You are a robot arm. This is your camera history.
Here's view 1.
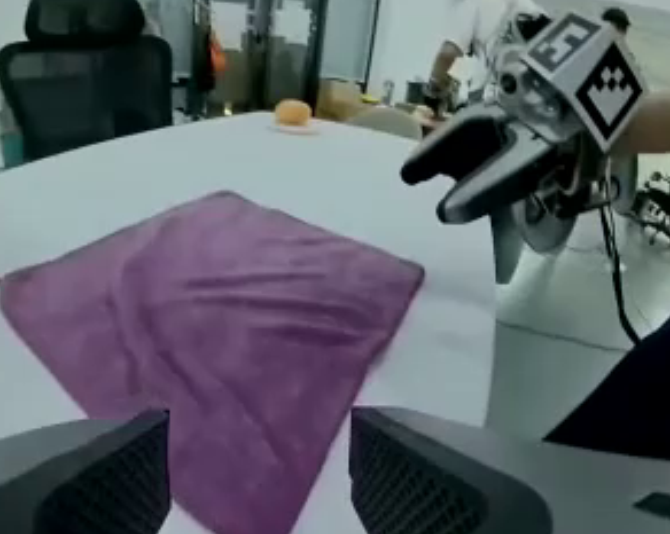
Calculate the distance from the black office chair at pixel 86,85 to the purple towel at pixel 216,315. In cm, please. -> 94.0
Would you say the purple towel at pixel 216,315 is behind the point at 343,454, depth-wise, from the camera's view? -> Yes
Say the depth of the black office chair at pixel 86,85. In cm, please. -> 72.5
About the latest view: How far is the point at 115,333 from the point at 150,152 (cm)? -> 45.3
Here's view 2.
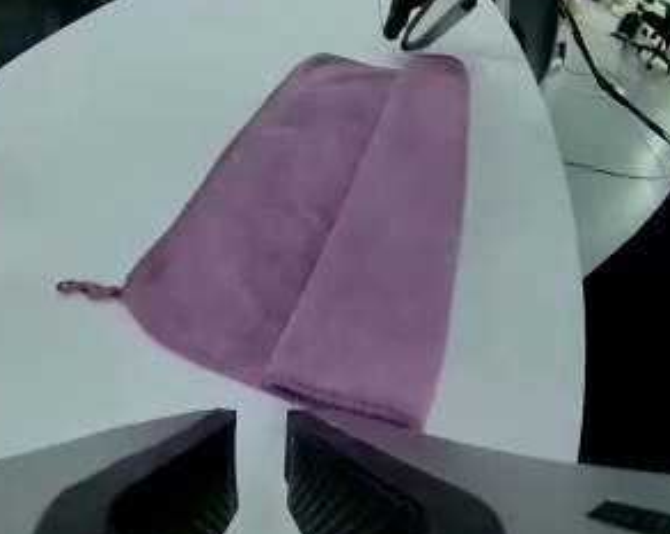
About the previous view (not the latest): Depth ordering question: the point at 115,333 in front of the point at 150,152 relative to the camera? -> Yes
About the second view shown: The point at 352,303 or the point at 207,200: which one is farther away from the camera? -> point at 207,200
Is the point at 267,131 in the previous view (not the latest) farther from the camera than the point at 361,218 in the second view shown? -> Yes
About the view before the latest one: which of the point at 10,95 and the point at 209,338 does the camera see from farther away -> point at 10,95
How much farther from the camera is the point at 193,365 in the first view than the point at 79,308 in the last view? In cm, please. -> 5.5
